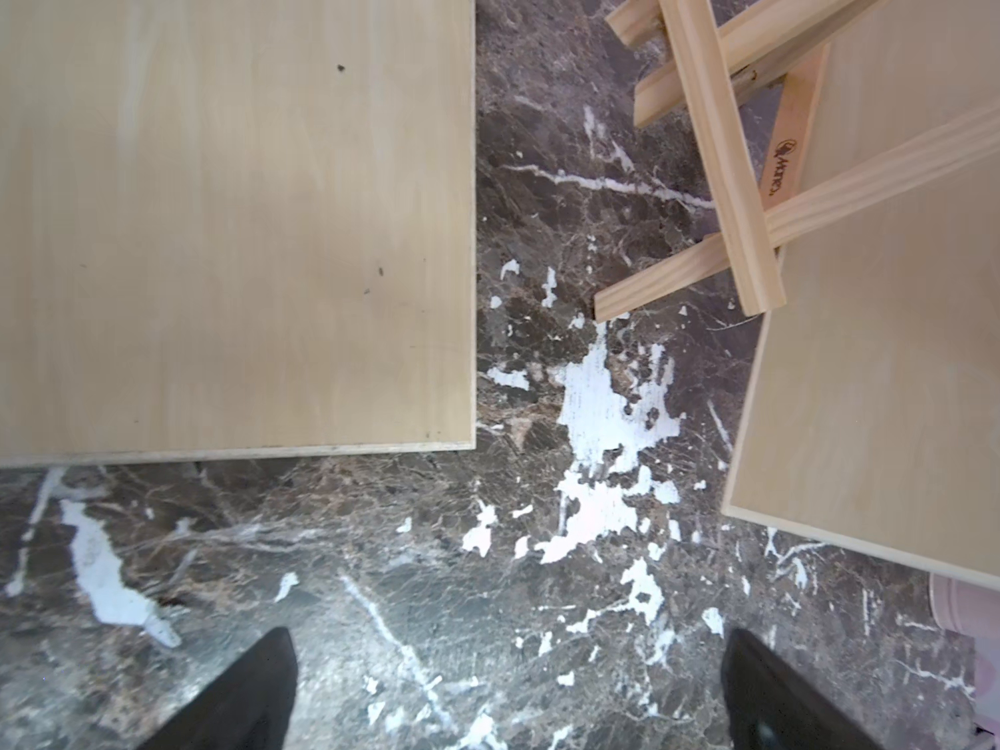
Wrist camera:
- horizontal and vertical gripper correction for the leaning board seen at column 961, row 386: Right: 19.3 centimetres, up: 0.7 centimetres.
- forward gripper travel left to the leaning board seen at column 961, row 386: 10.8 centimetres.
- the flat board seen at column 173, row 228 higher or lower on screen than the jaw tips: Higher.
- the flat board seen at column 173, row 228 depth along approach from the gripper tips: 9.1 centimetres.
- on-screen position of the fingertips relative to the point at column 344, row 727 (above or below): Above.
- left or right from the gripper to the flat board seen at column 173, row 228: Left.
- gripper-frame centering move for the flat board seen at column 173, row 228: Left: 10.9 centimetres, up: 6.8 centimetres.
